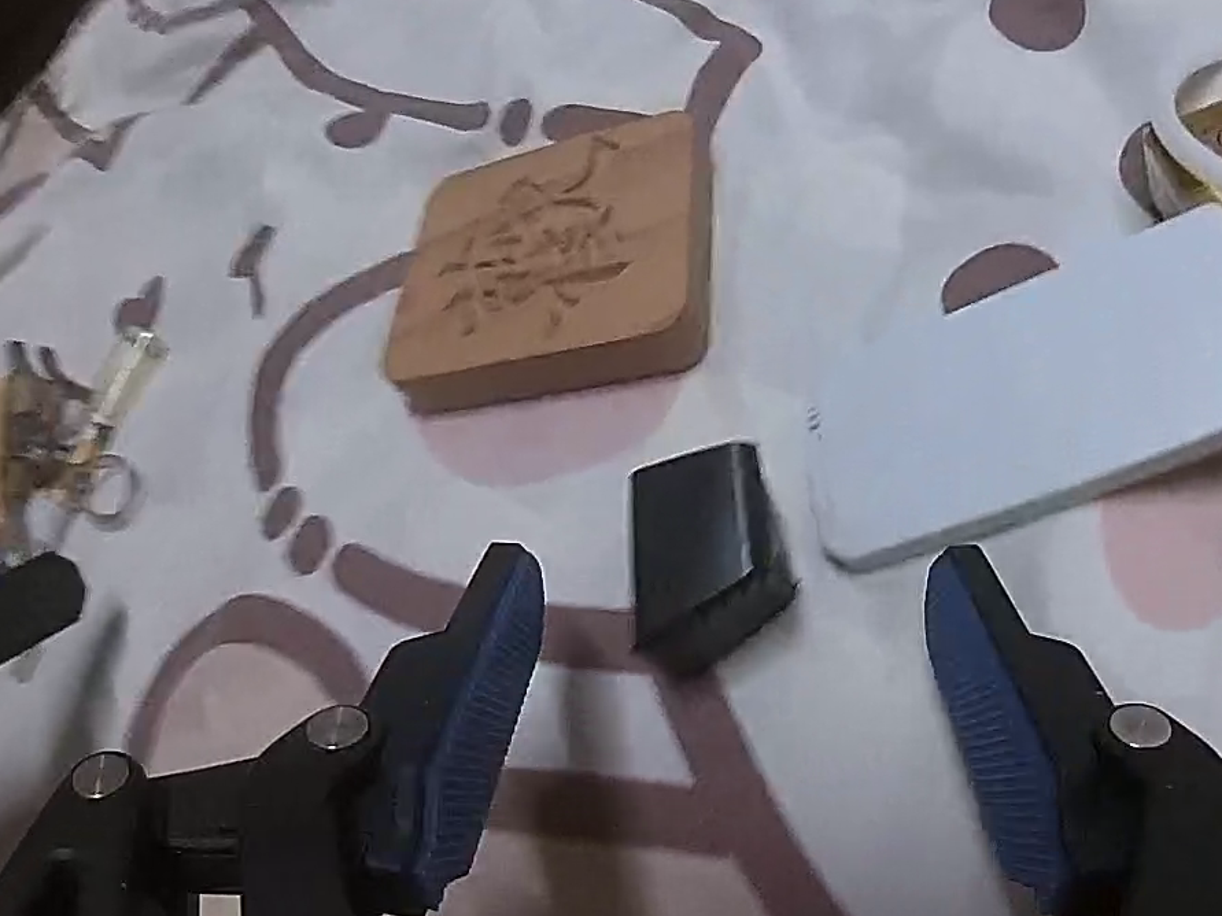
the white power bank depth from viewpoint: 12 cm
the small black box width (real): 2 cm
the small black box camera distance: 12 cm
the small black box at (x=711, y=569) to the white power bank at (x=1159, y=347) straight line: 7 cm
